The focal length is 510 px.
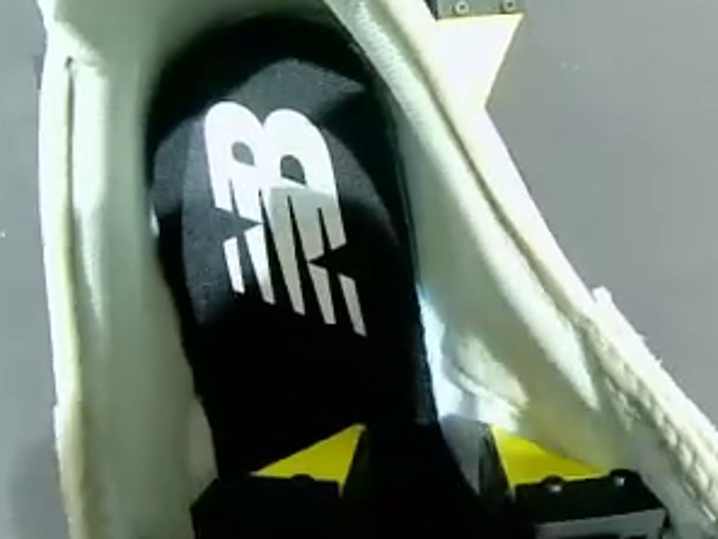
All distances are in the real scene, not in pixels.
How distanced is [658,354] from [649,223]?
4.8 centimetres

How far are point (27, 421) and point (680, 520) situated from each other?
0.21m

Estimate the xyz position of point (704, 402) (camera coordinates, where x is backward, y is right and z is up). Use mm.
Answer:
(-160, 130, -54)

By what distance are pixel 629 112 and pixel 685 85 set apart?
0.03 m

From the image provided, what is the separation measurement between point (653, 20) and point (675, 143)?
52 millimetres

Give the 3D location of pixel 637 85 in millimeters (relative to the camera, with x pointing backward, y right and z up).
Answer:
(-159, 100, 68)

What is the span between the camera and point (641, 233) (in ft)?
0.52

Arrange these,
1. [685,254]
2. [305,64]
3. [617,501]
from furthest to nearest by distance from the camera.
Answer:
[685,254]
[305,64]
[617,501]

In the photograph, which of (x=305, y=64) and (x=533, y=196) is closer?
(x=305, y=64)

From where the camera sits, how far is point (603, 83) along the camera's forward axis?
15.9 centimetres

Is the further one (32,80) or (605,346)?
(32,80)

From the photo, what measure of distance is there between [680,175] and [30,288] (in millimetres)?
245

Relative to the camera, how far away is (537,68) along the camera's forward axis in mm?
160

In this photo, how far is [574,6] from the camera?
0.16m

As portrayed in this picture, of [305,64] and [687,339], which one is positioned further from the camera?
[687,339]

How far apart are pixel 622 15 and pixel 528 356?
0.15m

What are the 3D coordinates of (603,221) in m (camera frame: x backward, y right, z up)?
(-0.160, 0.083, 0.016)

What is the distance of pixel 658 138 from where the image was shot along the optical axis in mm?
159

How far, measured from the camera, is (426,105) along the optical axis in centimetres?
7.1

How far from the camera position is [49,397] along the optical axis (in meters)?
0.16

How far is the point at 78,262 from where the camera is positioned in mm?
78

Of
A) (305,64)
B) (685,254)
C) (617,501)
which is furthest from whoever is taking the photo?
(685,254)

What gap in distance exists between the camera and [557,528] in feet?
0.21
